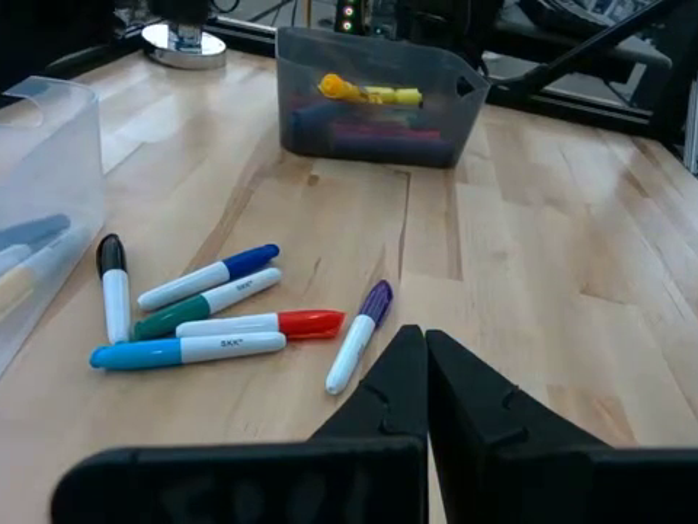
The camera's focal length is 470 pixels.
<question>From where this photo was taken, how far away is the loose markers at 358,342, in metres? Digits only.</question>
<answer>0.271</answer>
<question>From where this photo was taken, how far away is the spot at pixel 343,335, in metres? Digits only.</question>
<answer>0.287</answer>
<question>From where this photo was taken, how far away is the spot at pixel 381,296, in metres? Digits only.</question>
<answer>0.308</answer>
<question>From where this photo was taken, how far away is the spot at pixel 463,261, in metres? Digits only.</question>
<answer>0.373</answer>
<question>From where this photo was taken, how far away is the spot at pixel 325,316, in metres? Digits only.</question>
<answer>0.281</answer>
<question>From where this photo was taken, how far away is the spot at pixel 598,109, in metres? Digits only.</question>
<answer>0.711</answer>
